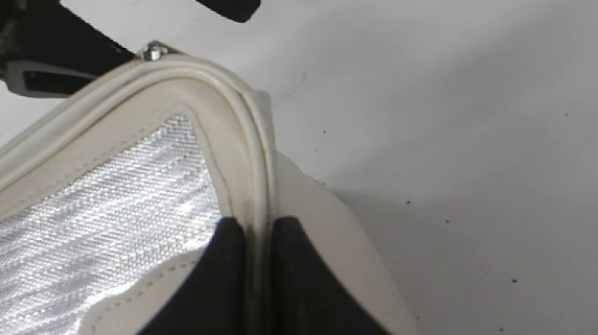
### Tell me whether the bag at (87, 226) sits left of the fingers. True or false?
true

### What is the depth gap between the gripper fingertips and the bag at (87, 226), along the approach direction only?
~2.5 cm

